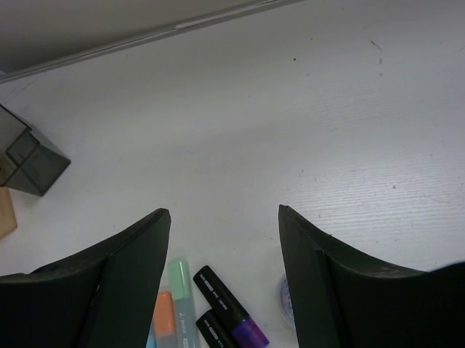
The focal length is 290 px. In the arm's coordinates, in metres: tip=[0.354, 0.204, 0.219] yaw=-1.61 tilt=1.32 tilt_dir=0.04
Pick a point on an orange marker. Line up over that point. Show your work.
Orange marker: at (163, 315)
Where the gripper would land: (279, 263)
Gap right in the picture ≈ -0.127 m
Gap up in the picture ≈ -0.051 m
Picture right, in the arm's axes = (cos(yaw), sin(yaw)) = (cos(-1.61), sin(-1.61)) = (-0.039, -0.999)
Picture up, in the arm's axes = (-sin(yaw), cos(yaw)) = (0.999, -0.039)
Move = gap right * picture right + gap up * picture up = -0.127 * (-0.039, -0.999) + (-0.051) * (0.999, -0.039) = (-0.046, 0.129) m
Goal = tip + move = (0.354, 0.204) + (-0.046, 0.129) = (0.308, 0.333) m
Length of the move = sqrt((-0.046)^2 + 0.129^2) = 0.137 m
Lined up already (within 0.02 m)? 0.137 >= 0.02, so no
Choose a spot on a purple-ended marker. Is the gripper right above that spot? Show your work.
Purple-ended marker: at (229, 311)
Where the gripper would land: (279, 263)
Gap right in the picture ≈ -0.051 m
Gap up in the picture ≈ -0.047 m
Picture right, in the arm's axes = (cos(yaw), sin(yaw)) = (cos(-1.61), sin(-1.61)) = (-0.039, -0.999)
Picture up, in the arm's axes = (-sin(yaw), cos(yaw)) = (0.999, -0.039)
Move = gap right * picture right + gap up * picture up = -0.051 * (-0.039, -0.999) + (-0.047) * (0.999, -0.039) = (-0.045, 0.053) m
Goal = tip + move = (0.354, 0.204) + (-0.045, 0.053) = (0.309, 0.257) m
Length of the move = sqrt((-0.045)^2 + 0.053^2) = 0.070 m
Lined up (within 0.02 m)? 0.070 >= 0.02, so no
